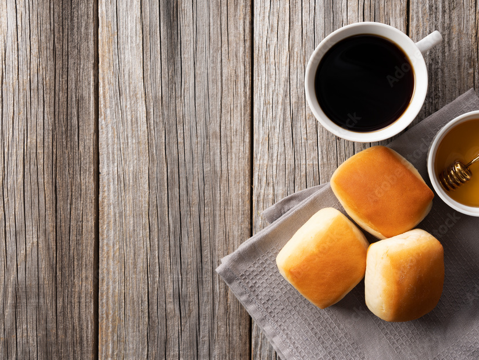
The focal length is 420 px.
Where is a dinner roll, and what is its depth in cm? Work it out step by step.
Position in the image: (382, 192)
Endpoints: (340, 165), (424, 216)
Size in the image = sqrt((424 - 340)^2 + (216 - 165)^2) = 98 px
True size ≈ 6.9 cm
Depth = focal length * true size / size in the image = 420 * 6.9 / 98 = 29.6 cm
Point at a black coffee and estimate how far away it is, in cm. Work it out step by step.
Position in the image: (364, 83)
Endpoints: (318, 100), (411, 65)
Size in the image = sqrt((411 - 318)^2 + (100 - 65)^2) = 99 px
True size ≈ 7.2 cm
Depth = focal length * true size / size in the image = 420 * 7.2 / 99 = 30.5 cm
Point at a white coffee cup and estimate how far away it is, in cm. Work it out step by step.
Position in the image: (410, 54)
Endpoints: (313, 112), (441, 38)
Size in the image = sqrt((441 - 313)^2 + (112 - 38)^2) = 148 px
True size ≈ 10.4 cm
Depth = focal length * true size / size in the image = 420 * 10.4 / 148 = 29.5 cm
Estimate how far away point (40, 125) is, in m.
0.35
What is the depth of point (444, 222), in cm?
31.3
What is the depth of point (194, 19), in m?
0.34
